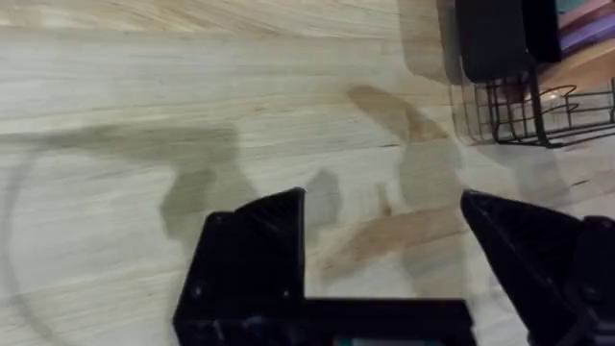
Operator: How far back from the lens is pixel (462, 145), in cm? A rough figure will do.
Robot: 51cm
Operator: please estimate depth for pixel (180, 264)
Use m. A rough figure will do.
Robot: 0.35m
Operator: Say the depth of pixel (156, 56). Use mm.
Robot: 347mm
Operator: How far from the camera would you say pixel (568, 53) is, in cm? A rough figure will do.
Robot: 44cm
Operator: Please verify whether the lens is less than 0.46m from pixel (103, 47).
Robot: yes
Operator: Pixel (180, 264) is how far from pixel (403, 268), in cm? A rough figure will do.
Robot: 28cm
